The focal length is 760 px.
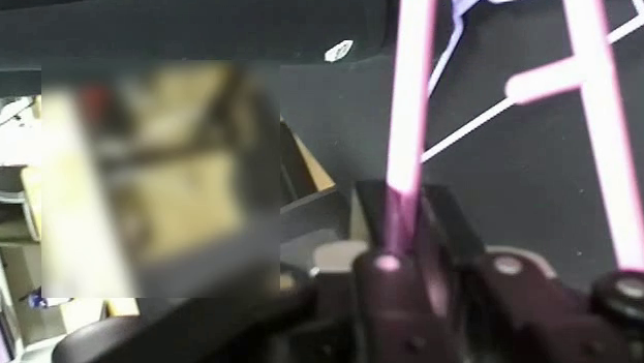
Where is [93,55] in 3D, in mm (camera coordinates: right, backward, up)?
(-150, -485, 83)

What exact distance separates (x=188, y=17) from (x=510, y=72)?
356mm

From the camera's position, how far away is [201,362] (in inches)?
3.98

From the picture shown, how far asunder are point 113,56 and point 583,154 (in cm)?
42.2

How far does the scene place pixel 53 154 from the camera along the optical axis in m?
2.264

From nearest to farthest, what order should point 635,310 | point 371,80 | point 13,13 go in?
point 635,310 < point 13,13 < point 371,80

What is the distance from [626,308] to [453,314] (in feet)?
0.099

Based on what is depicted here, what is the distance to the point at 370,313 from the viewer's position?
0.355ft

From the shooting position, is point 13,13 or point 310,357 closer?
point 310,357

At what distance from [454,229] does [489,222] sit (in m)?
0.675

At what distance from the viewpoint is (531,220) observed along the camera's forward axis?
759 mm

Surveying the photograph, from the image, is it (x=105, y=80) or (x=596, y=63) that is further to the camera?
(x=105, y=80)

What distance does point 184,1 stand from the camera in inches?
19.75

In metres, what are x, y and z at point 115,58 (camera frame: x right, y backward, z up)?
(-0.138, -0.493, 0.082)

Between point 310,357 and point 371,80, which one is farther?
point 371,80

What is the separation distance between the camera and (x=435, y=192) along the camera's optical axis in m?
0.164

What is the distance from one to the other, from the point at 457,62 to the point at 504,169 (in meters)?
0.121

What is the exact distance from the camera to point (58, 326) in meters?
4.408

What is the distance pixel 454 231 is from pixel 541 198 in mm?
623

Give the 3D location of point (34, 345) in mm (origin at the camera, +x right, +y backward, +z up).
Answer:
(-1654, -4297, -945)

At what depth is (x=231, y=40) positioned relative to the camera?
0.525m

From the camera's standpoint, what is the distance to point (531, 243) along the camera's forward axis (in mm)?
766

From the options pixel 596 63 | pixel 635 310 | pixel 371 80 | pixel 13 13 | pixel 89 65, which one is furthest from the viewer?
pixel 371 80
